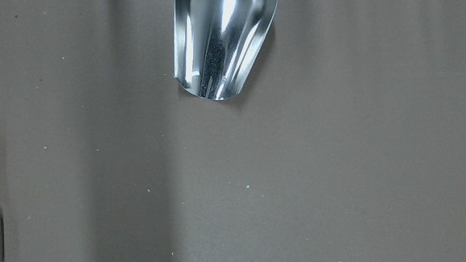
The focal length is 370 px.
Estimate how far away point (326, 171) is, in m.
0.37
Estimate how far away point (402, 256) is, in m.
0.37
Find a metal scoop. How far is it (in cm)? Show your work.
Pixel: (225, 7)
Edges: (176, 5), (274, 12)
Size in pixels = √((274 - 176)² + (12 - 5)²) = 98 px
True size ≈ 9.1 cm
Depth = focal length × true size / size in pixels = 370 × 9.1 / 98 = 34.4 cm
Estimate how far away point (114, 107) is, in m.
0.38
